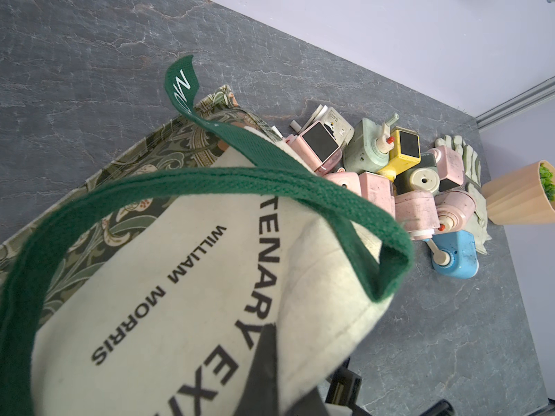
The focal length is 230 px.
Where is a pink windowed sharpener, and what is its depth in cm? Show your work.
Location: (416, 205)
Edges: (410, 191), (421, 239)
Size in the image = sqrt((421 - 410)^2 + (239 - 191)^2) = 49 px
Real size ≈ 7.6 cm
Depth = focal length * real size / size in the image = 230 * 7.6 / 49 = 35.7 cm
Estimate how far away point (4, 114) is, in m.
0.254
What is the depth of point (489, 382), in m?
0.468
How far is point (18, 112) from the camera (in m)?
0.260
